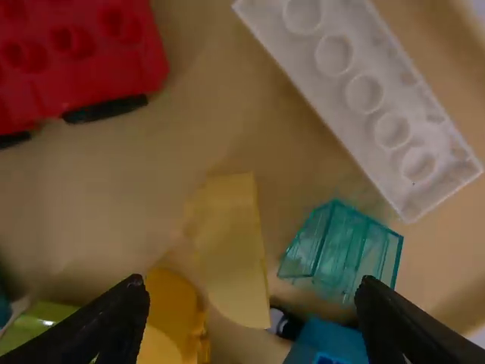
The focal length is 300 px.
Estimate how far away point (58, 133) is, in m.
0.117
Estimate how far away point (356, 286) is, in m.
0.105
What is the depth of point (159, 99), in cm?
11.2
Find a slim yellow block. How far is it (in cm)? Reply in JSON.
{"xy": [231, 254], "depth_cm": 9.5}
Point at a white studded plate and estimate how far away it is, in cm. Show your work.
Location: (364, 95)
Endpoints: (321, 117), (403, 50)
Apparent size = √((403 − 321)² + (117 − 50)²) = 106 px
Real size ≈ 3.3 cm
Distance = focal length × real size ÷ apparent size = 300 × 3.3 ÷ 106 = 9.3 cm
